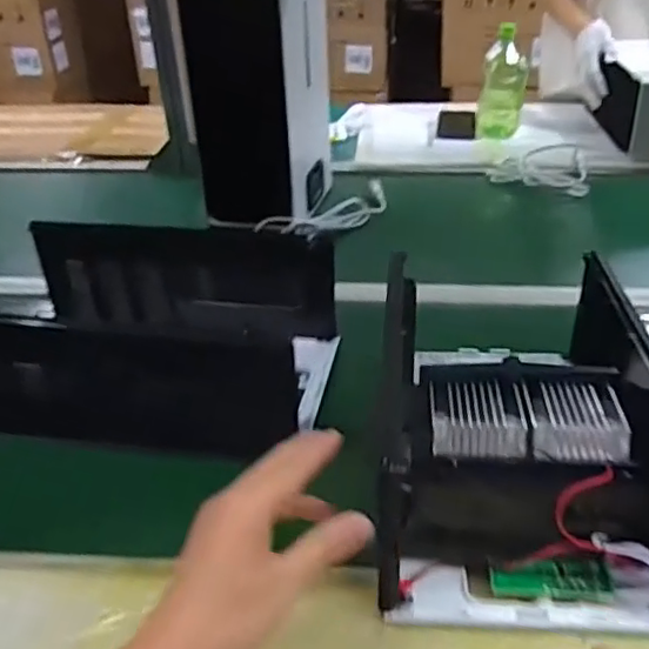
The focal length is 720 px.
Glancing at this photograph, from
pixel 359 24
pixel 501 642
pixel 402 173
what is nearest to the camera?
pixel 501 642

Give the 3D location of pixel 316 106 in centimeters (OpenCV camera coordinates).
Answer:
(-1.0, -32.4, 106.2)

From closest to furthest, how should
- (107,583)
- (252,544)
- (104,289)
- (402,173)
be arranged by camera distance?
(252,544) < (107,583) < (104,289) < (402,173)

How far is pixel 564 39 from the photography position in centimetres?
146.6

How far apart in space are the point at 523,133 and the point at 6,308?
0.956 m

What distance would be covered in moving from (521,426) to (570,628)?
13.6cm

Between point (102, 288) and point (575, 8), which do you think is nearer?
point (102, 288)

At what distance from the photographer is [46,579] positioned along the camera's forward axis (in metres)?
0.540

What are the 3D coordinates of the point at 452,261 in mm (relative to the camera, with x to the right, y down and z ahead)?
(242, -119, 1340)

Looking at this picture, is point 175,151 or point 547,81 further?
point 547,81

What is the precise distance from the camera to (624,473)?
0.474m

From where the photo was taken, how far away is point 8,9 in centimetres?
255.4

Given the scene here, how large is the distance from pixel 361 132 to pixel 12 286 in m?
0.729

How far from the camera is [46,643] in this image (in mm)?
488

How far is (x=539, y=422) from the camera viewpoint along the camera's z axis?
51.1 centimetres

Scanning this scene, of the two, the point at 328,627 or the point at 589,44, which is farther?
the point at 589,44

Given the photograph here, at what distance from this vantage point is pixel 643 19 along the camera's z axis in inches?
53.24

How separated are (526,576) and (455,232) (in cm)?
87.9

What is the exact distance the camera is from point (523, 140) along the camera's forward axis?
133.0 cm

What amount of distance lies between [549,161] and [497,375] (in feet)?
2.380

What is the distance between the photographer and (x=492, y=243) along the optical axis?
1372 mm

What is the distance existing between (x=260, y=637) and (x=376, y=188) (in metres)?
0.859

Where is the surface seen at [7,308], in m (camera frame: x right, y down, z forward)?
(-0.402, -0.021, 0.933)
